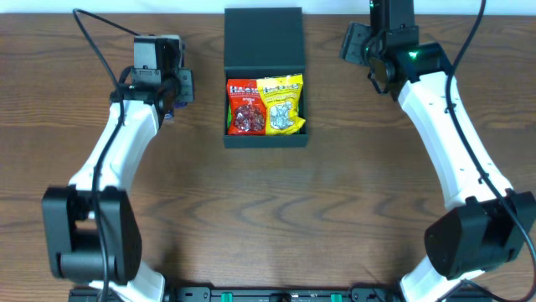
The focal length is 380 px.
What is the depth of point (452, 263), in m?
0.45
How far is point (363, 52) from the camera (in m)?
0.67
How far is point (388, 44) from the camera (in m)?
0.56
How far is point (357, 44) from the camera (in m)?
0.68
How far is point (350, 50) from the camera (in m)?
0.69
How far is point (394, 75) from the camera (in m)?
0.53
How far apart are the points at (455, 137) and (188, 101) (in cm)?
51.4
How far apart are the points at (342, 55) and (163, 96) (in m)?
0.34
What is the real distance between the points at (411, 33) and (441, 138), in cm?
18.0
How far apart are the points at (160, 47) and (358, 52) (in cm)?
34.9
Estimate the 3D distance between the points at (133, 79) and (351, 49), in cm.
38.4
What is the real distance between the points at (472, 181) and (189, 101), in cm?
54.4
